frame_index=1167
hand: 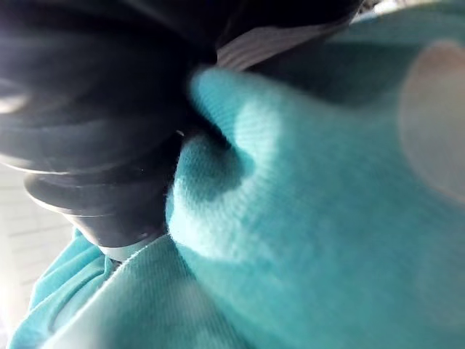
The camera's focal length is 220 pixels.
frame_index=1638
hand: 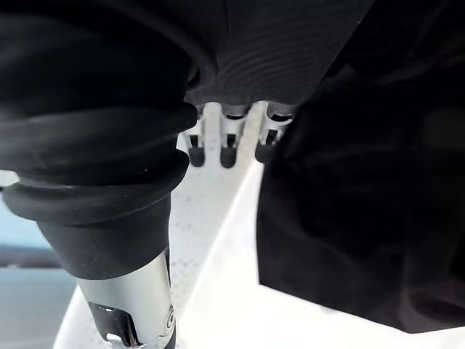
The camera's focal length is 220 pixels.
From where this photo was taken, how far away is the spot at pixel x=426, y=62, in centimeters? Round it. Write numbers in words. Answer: fifteen centimetres
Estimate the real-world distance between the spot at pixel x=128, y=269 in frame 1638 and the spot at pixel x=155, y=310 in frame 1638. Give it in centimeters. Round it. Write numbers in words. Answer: two centimetres
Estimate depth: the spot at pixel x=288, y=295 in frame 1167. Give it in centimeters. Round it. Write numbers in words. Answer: four centimetres
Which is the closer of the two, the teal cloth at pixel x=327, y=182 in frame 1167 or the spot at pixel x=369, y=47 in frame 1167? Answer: the teal cloth at pixel x=327, y=182 in frame 1167
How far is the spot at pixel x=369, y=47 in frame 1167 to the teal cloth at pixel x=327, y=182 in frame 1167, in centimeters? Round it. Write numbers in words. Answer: six centimetres
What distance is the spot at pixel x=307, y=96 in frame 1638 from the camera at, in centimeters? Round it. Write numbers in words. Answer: nine centimetres
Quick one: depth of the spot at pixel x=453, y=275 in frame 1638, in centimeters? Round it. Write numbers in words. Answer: fifteen centimetres
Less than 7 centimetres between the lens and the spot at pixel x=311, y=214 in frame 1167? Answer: yes
